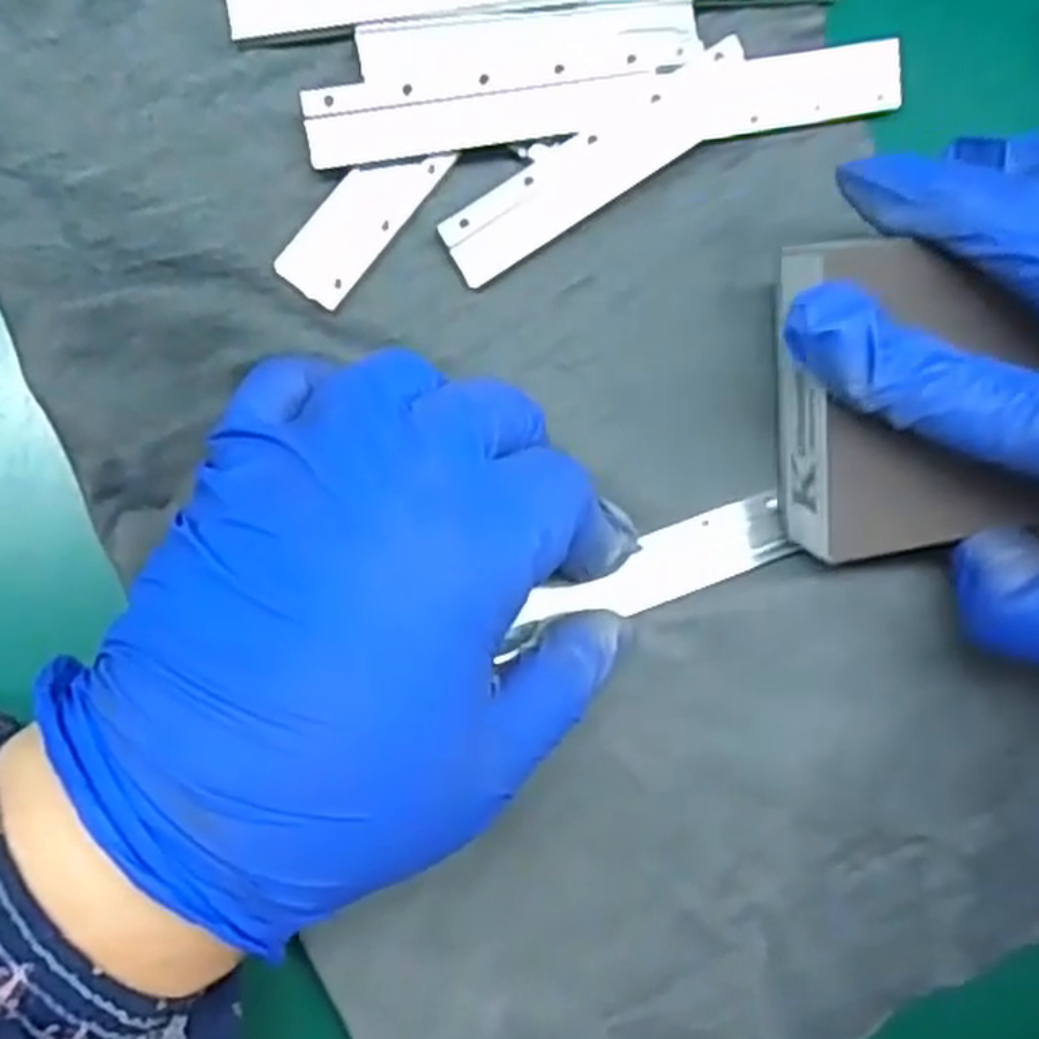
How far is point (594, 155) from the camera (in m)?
0.24
